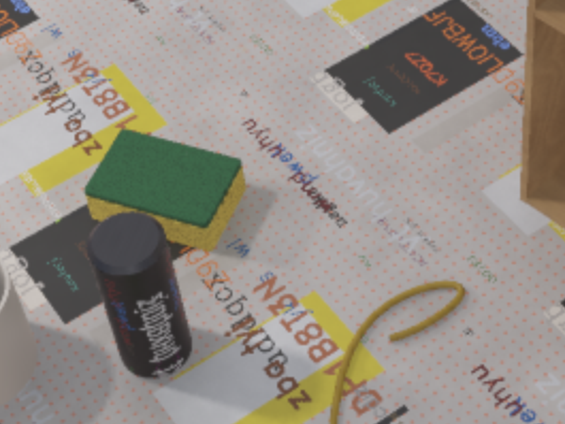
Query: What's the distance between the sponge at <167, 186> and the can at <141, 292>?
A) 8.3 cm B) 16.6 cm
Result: B) 16.6 cm
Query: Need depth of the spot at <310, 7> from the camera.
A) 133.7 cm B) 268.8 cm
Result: A) 133.7 cm
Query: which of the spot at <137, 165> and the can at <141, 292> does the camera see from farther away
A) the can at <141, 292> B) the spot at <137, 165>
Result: B) the spot at <137, 165>
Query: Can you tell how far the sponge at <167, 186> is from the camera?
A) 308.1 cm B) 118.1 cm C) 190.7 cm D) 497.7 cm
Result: B) 118.1 cm
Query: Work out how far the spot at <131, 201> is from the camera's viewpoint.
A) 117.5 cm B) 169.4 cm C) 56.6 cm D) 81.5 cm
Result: A) 117.5 cm
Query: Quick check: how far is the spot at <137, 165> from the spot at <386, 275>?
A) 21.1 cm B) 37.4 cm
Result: A) 21.1 cm
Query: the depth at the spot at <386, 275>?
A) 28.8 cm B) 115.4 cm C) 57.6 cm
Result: B) 115.4 cm
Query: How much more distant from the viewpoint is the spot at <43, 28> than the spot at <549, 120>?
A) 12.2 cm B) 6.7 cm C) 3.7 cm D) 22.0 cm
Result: D) 22.0 cm
